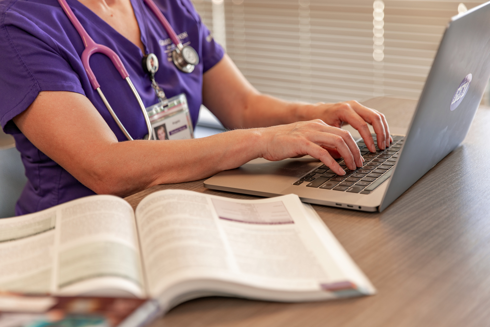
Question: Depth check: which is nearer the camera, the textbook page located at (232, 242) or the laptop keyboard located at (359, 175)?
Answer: textbook page

